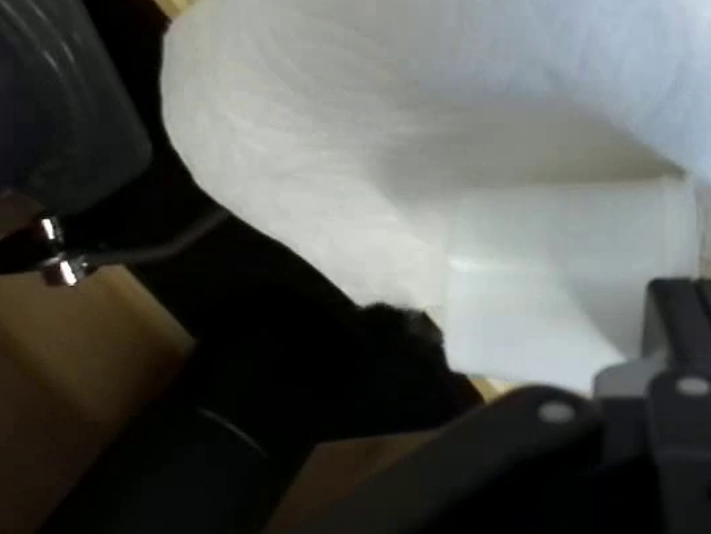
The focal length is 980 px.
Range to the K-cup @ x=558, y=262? I'd estimate 17.3 centimetres.
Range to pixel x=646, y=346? I'd estimate 14.8 centimetres.
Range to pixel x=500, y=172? I'd estimate 17.8 centimetres.
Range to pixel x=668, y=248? I'd estimate 16.5 centimetres.
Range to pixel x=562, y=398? I'd estimate 12.0 centimetres.
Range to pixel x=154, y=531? I'd estimate 26.7 centimetres.
